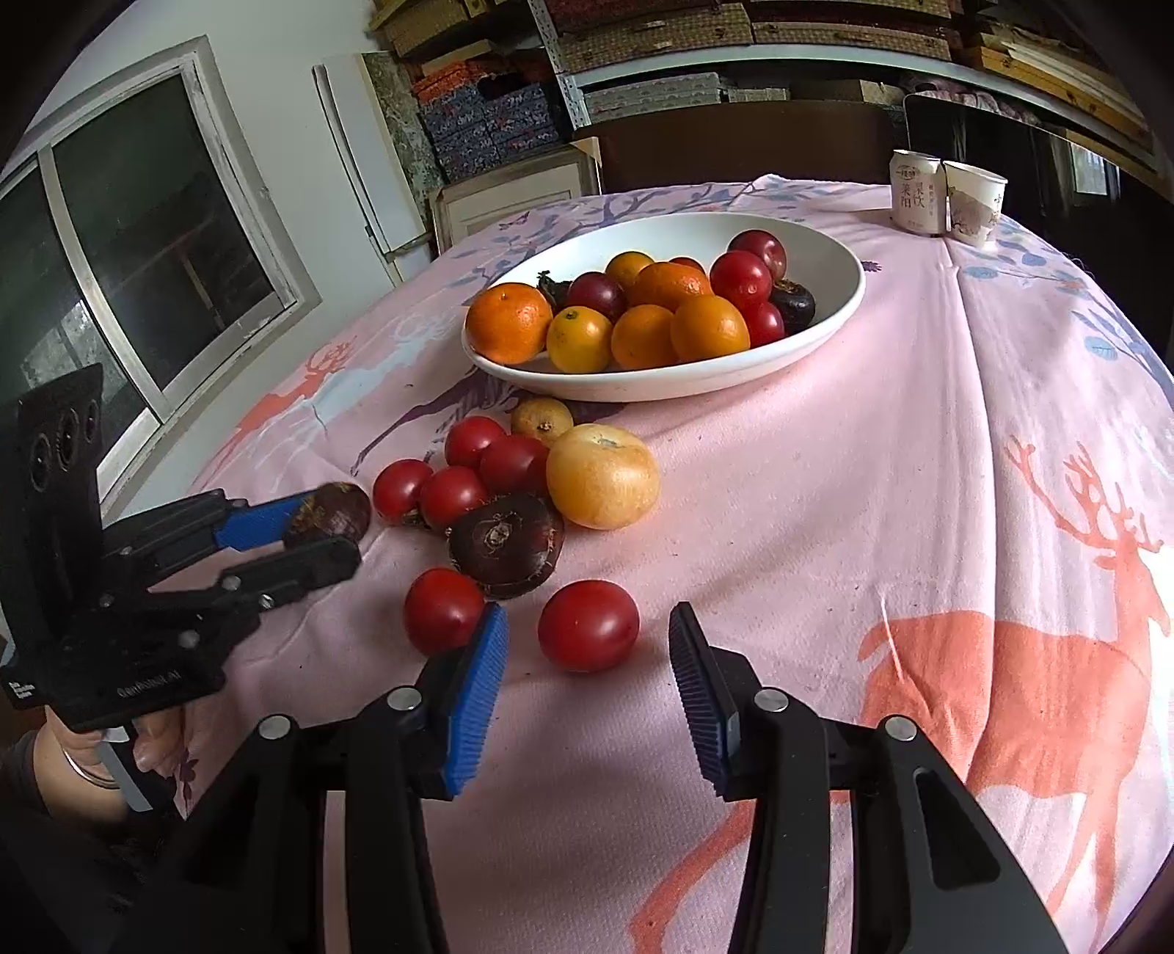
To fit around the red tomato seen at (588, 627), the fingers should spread 2.9 centimeters.
